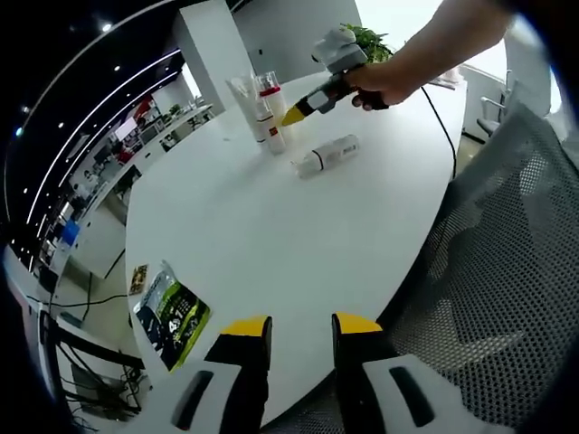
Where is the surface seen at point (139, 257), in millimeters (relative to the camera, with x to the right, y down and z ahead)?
(-340, 62, 301)

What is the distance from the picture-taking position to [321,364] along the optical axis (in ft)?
0.438

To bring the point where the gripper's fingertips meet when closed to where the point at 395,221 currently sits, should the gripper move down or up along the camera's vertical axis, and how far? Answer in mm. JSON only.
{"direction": "up", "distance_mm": 59}

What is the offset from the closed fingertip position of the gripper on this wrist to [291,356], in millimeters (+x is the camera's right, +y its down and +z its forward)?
(-4, 65, 20)

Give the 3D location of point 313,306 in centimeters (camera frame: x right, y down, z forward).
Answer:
(1.4, 7.4, 17.0)

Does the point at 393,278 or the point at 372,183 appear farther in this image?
the point at 372,183

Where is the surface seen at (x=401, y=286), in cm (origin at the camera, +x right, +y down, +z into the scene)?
(9.7, 5.5, 15.6)

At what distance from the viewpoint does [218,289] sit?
0.208m

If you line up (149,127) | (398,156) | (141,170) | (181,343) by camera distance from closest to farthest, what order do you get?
(181,343), (398,156), (141,170), (149,127)

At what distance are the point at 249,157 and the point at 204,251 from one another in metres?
0.235

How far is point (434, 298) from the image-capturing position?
138mm

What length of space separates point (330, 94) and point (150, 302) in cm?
41.9

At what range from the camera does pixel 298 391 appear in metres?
0.121

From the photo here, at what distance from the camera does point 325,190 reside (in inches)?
10.30

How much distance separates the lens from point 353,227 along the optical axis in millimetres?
212

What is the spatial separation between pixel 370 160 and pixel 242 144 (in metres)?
0.338

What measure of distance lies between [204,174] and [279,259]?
0.334 meters

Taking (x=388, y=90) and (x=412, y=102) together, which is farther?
(x=412, y=102)

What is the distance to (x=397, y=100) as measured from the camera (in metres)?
0.210

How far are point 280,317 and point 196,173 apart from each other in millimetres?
434

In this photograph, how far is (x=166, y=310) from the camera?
0.659ft

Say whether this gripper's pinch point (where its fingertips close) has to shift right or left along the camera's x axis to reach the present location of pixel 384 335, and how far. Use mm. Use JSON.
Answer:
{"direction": "right", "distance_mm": 44}

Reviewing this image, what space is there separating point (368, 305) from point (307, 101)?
0.283 meters

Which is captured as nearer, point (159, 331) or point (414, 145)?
point (159, 331)

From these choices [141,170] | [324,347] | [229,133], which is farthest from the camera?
[141,170]

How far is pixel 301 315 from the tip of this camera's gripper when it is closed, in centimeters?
5.4

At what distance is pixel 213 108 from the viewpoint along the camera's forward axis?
2.245 metres
